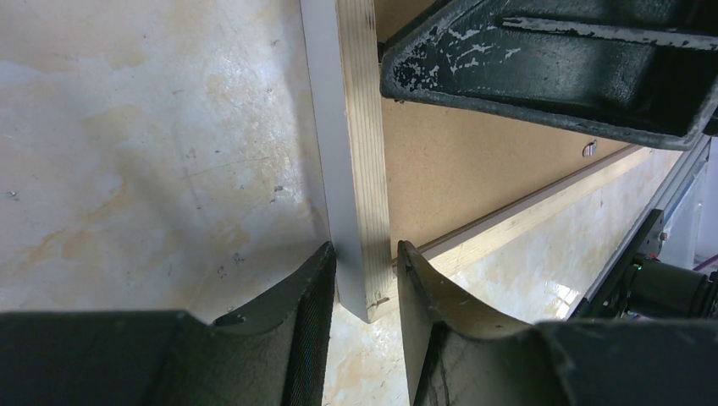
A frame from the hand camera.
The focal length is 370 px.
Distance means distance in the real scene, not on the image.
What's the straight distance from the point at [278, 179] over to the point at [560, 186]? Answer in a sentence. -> The segment joining the point at [278, 179] and the point at [560, 186] has a length of 0.211 m.
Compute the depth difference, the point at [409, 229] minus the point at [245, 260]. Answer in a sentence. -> The point at [409, 229] is farther from the camera than the point at [245, 260] by 0.048 m.
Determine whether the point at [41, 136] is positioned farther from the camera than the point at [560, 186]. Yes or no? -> No
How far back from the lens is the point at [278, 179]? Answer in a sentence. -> The photo places the point at [278, 179] at a depth of 0.132 m.
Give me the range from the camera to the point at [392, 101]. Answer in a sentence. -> The distance between the camera and the point at [392, 101] comes out to 0.153 m.
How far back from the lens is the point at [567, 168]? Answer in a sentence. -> The range from the camera to the point at [567, 168] is 0.269 m.
